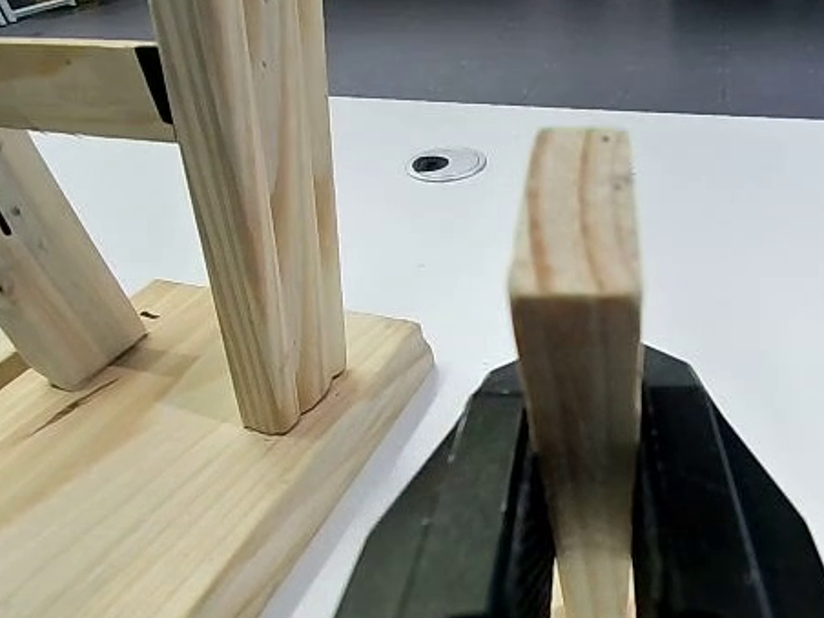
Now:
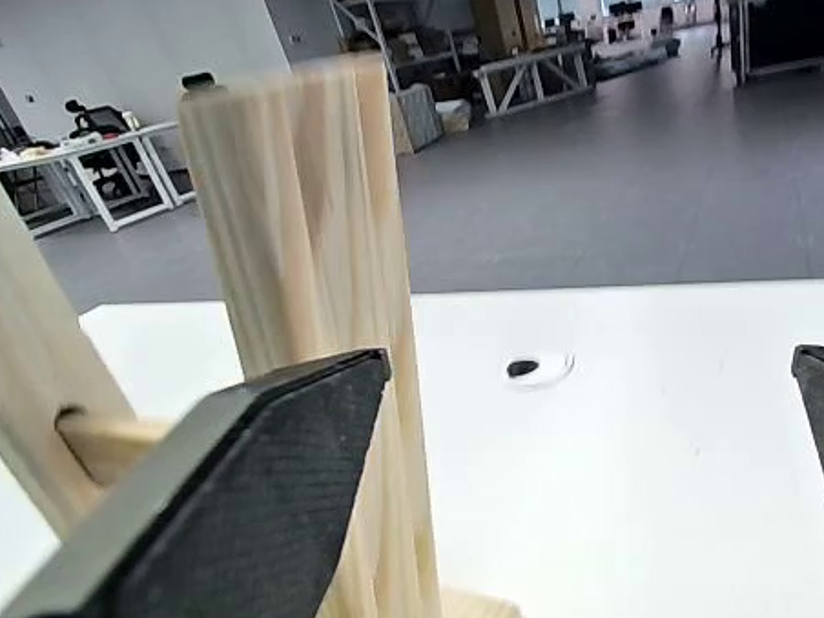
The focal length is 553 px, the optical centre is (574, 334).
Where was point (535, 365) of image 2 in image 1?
[444, 161]
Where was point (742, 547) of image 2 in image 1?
hidden
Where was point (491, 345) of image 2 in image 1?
[400, 142]
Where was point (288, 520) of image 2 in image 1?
on the gripper
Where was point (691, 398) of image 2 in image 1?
hidden
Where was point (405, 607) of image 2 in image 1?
[304, 256]
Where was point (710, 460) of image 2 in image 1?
hidden
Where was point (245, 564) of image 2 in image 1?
on the gripper
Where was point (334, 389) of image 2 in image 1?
on the gripper
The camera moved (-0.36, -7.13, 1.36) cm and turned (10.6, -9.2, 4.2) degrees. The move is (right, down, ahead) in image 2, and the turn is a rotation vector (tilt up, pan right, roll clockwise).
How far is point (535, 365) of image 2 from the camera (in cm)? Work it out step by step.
In image 1: (444, 161)
Lens distortion: small
Corrected for the turn = (444, 161) rotated by (-10.6, 9.2, -4.2) degrees = (530, 277)
Parallax in y = 277 - 365 = -88 px
Pixels from centre = 277 - 334 = -57 px
Depth = (focal length * move down - pixels from centre * move ahead) / parallax = (553 * (-7.13) - (-57) * 1.36) / (-88) = (-3942.89 - (-77.52)) / (-88) = -3865.37 / (-88) = 43.9 cm
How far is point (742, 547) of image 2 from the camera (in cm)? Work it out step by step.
In image 1: hidden, so can't triangulate
Depth ~ 27.2 cm
